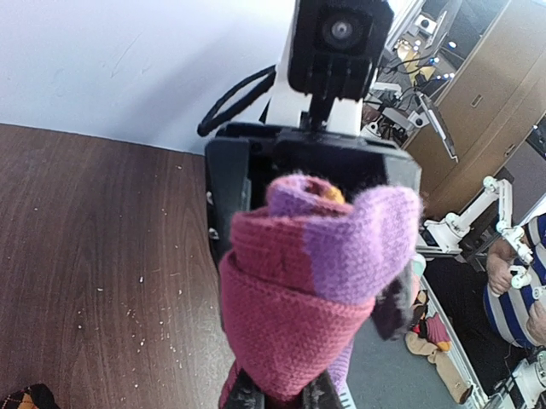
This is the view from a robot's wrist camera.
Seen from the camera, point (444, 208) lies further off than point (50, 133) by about eighty-one inches.
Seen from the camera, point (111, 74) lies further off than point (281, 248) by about nineteen inches.
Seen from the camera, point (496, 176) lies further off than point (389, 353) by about seventy-seven inches.
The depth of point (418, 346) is twenty-two inches.
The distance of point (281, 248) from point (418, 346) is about twenty-six inches.
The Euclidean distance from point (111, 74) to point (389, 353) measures thirty-four inches.
